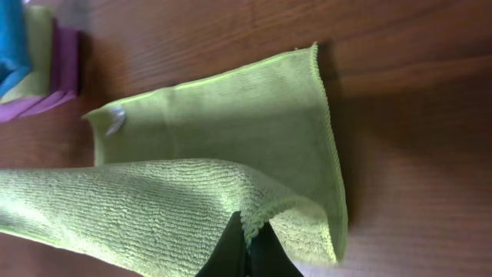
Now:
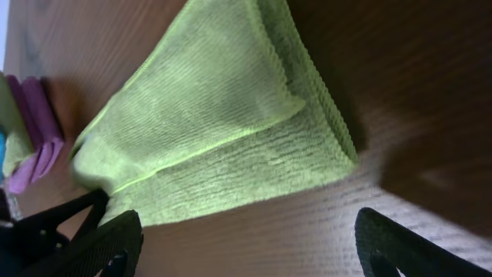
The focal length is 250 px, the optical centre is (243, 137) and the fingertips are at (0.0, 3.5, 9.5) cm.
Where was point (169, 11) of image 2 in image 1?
[248, 55]
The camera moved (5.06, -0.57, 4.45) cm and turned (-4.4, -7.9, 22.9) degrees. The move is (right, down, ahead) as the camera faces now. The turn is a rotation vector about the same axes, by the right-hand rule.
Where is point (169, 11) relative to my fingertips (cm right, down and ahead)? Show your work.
Same point in image 1: (248, 55)
Lens distortion: small
With the camera's turn undone = (248, 55) rotated by (4.4, 7.9, -22.9) degrees = (245, 31)
Disparity in x = 245 - 169 = 76 px
Pixels from centre = 245 - 243 = 2 px
Depth = (focal length × move right - pixels from centre × move ahead) / disparity = (250 × 5.06 - 2 × 4.45) / 76 = (1265 - 8.9) / 76 = 1256.1 / 76 = 16.5 cm
Right of the camera = (x - centre x) × depth / focal length = (169 - 243) × 16.5 / 250 = -4.9 cm
Down from the camera = (y - centre y) × depth / focal length = (11 - 137) × 16.5 / 250 = -8.3 cm
Offset = (right, down, depth) - fingertips = (-4.9, -8.3, 16.5) - (0.0, 3.5, 9.5) = (-4.9, -11.8, 7.0) cm
Between the fingers? no
